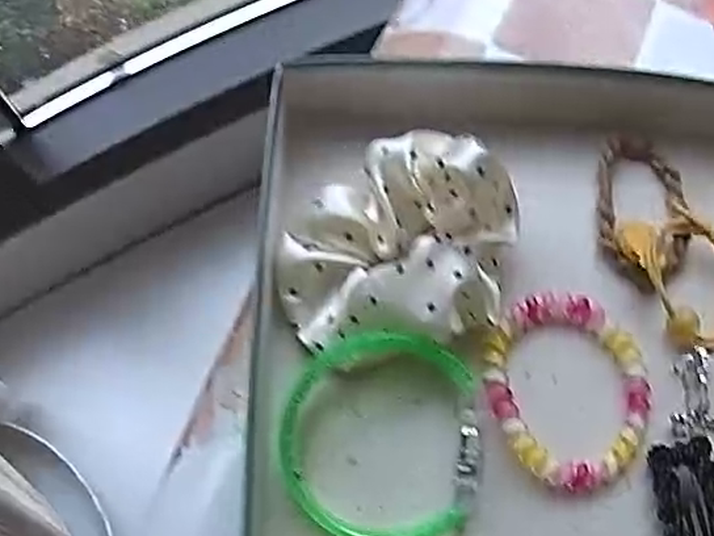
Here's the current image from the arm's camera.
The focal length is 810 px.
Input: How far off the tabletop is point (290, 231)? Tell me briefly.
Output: Its height is 1.9 centimeters.
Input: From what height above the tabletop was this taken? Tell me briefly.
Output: It's 30.3 centimeters up.
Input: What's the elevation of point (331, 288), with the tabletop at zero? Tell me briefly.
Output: It's 1.6 centimeters up.
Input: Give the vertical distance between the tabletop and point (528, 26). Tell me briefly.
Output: It's 0.0 centimeters up.
